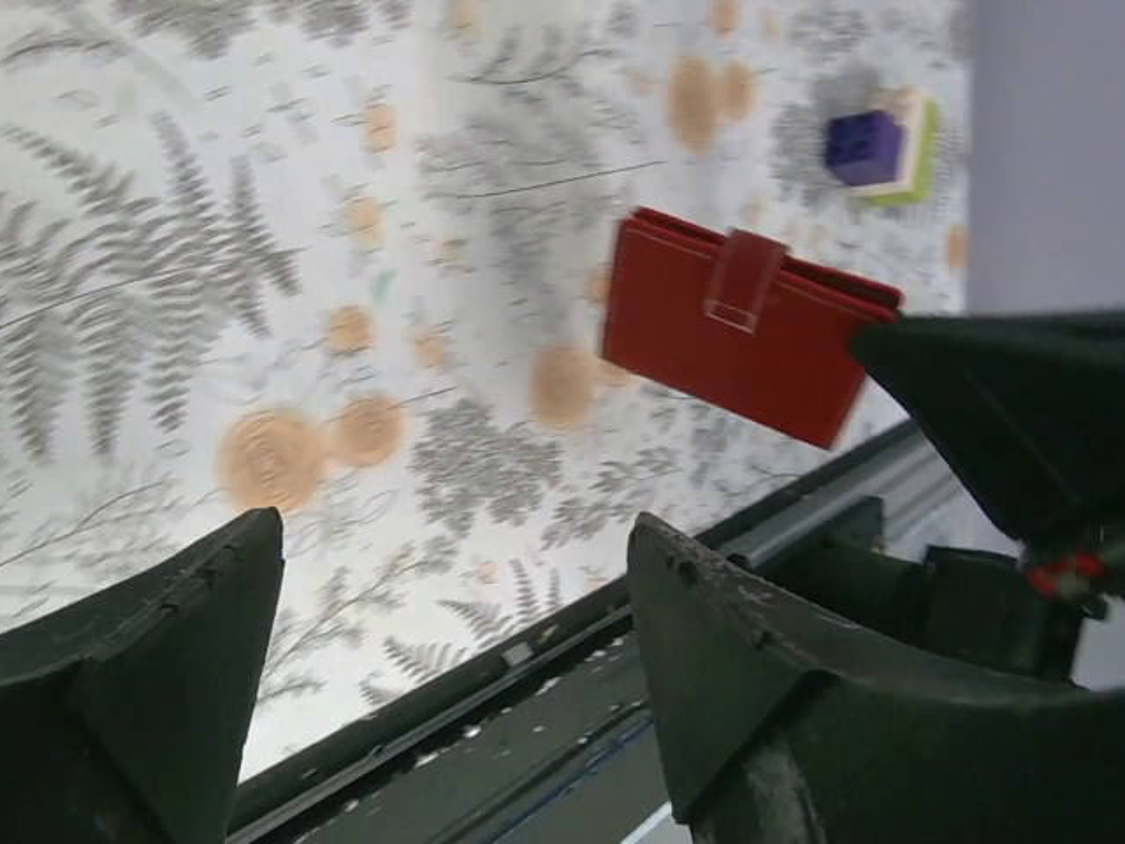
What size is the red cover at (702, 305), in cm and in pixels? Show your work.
Physical span ≈ 9.5 cm
Edges: (613, 270), (864, 371)
Span in pixels = √((864 − 613)² + (371 − 270)²) = 271 px
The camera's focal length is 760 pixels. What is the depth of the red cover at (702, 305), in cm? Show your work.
Depth = focal length × physical span ÷ span in pixels = 760 × 9.5 ÷ 271 = 26.6 cm
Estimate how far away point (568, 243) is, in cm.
34.9
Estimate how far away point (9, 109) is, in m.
0.21
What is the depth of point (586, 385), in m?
0.37
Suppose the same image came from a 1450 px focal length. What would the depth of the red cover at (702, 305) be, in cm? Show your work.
Depth = focal length × physical span ÷ span in pixels = 1450 × 9.5 ÷ 271 = 50.8 cm
